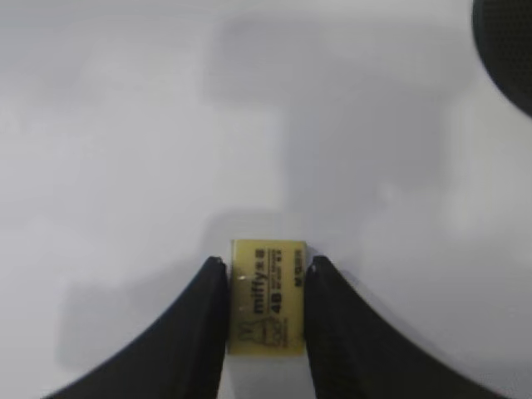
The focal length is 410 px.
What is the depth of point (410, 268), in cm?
12.9
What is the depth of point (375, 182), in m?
0.13
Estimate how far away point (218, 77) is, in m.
0.14
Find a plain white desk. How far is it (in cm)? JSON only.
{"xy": [124, 124], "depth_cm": 13.0}
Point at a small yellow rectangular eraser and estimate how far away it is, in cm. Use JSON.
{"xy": [267, 295], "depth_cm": 10.8}
